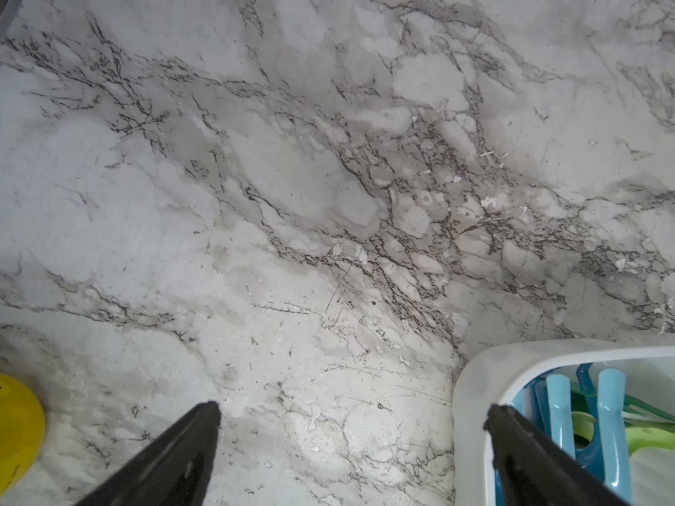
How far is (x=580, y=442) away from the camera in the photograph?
0.575ft

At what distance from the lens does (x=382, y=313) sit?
20.5 centimetres

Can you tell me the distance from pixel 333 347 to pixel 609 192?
24.8 centimetres

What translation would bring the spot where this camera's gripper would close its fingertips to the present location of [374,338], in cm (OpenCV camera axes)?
(2.3, 0.7, 11.0)

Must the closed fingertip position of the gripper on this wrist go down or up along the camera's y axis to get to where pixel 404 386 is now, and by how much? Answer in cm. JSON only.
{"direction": "down", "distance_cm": 4.0}

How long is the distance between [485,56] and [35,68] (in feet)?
1.017

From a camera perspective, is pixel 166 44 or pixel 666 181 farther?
pixel 666 181

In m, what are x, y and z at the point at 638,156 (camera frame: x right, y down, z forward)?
(0.247, -0.074, 0.221)

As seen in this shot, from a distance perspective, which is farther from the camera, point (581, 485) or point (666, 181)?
point (666, 181)

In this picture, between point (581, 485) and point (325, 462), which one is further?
point (325, 462)

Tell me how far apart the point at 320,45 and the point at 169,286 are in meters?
0.190

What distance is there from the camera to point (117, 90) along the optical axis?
7.77 inches

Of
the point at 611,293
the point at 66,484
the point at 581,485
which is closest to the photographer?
the point at 581,485

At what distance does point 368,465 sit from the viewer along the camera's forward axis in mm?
202

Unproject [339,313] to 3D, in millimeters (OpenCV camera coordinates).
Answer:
(2, 41, 203)

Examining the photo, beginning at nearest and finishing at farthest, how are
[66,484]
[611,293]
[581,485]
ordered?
[581,485]
[66,484]
[611,293]

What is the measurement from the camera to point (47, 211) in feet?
0.634

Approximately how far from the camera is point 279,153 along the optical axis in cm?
20.3

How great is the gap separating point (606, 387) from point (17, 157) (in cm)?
38.7

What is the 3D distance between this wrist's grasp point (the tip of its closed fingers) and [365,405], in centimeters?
12.1

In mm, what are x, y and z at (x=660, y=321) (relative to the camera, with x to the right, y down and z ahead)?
(266, 53, 219)

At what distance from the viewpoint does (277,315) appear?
0.658 feet

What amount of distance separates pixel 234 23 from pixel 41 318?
0.224 meters

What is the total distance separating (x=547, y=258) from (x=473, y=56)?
0.157m

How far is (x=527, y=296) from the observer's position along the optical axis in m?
0.213

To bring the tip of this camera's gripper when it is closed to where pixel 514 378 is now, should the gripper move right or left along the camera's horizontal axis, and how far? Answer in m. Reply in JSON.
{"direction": "right", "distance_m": 0.090}

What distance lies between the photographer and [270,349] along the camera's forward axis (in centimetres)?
20.0
